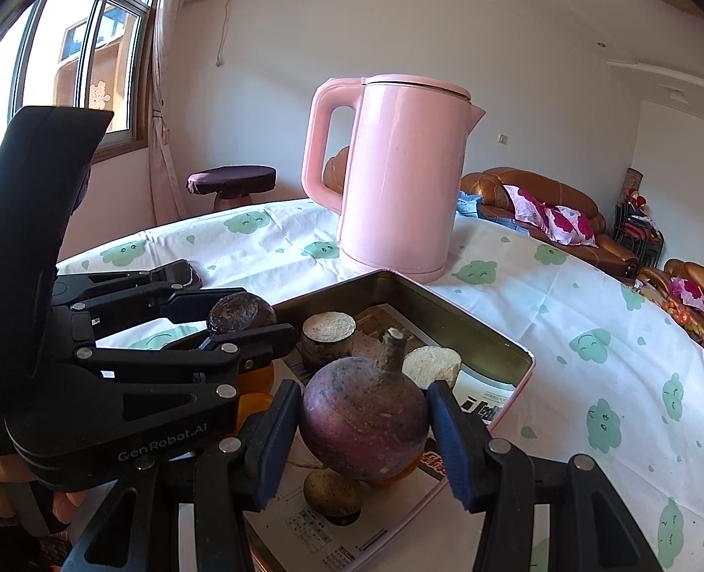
How far from the camera would you say the tin at (481, 324) is? Answer in a sentence. I'd say 8.0 in.
does the camera sit more than 9 in from the stub stem at (394, 350) Nope
Which one is closer up, pixel (432, 228) or pixel (548, 110)? Tell me briefly. Should be pixel (432, 228).
Which lies at a shorter distance from the camera: pixel (435, 490) or pixel (299, 191)? Tell me briefly. Looks like pixel (435, 490).
